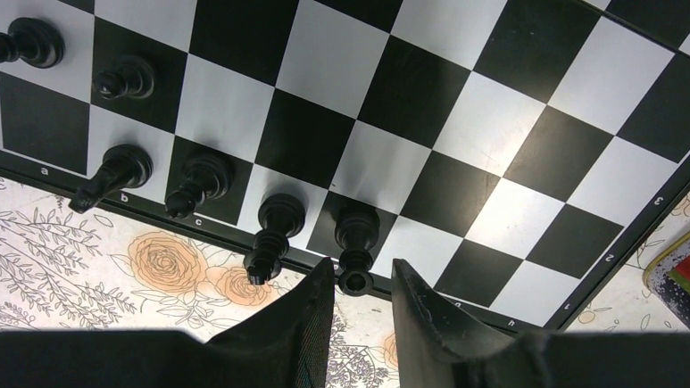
The black chessman at (124, 171) lies roughly 9.6 cm from the fingertips.
With the gripper as reference, the board at (519, 120) sits to the right.
The forward distance from the fingertips along the tool axis to the board at (519, 120) is 3.9 cm.
